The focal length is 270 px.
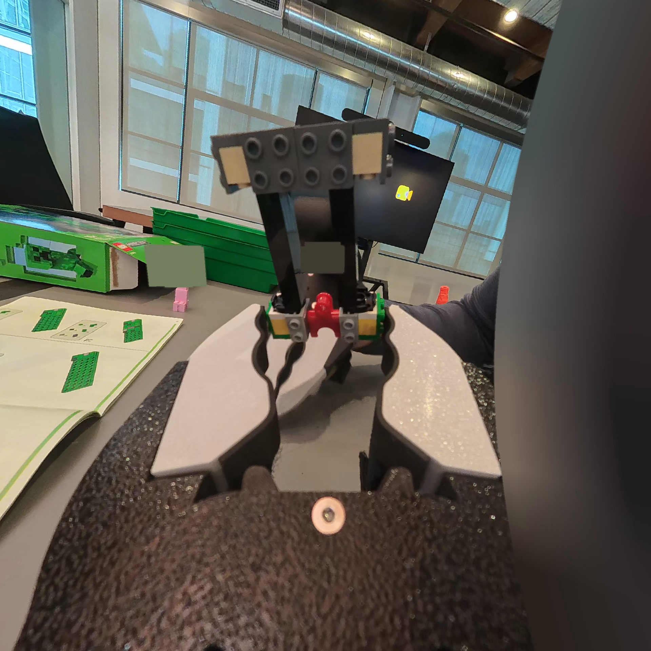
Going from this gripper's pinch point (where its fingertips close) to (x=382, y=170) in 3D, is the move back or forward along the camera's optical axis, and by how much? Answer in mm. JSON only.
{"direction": "back", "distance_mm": 64}

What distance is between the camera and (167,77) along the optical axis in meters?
3.263

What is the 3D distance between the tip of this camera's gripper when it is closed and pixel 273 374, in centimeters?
10.4

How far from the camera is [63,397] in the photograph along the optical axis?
7.96 inches

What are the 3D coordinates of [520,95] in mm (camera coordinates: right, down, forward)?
(2284, -2684, 3191)

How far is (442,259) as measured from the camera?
448.4 cm

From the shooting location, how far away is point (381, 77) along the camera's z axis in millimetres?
3460

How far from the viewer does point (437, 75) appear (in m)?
3.048

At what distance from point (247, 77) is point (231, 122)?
1.760 feet

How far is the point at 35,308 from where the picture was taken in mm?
315

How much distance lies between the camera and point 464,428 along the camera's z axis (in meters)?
0.070

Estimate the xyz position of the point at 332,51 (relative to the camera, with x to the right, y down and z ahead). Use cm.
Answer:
(7.9, -295.3, 294.2)

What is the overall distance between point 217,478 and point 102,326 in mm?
345

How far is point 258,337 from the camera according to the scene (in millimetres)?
102

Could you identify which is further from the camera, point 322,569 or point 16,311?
point 16,311

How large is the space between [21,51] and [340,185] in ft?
17.047

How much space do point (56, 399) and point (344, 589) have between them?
0.254m

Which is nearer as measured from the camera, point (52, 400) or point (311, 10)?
point (52, 400)

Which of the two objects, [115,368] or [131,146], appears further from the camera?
[131,146]

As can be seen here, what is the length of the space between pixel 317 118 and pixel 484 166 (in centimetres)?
301.9

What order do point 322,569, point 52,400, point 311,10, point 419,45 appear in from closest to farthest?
point 322,569 < point 52,400 < point 311,10 < point 419,45

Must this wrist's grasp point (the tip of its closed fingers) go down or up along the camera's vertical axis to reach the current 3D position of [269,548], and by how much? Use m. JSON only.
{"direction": "down", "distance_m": 0.046}

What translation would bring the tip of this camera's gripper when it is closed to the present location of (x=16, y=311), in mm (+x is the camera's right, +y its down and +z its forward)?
(-338, -6, 154)

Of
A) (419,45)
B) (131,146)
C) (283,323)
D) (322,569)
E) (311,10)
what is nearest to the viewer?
(322,569)

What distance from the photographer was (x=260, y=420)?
7.1 centimetres

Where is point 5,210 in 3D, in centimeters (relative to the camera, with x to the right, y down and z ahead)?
(-51.0, -18.4, 43.5)

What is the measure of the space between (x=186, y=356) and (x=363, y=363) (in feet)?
0.761
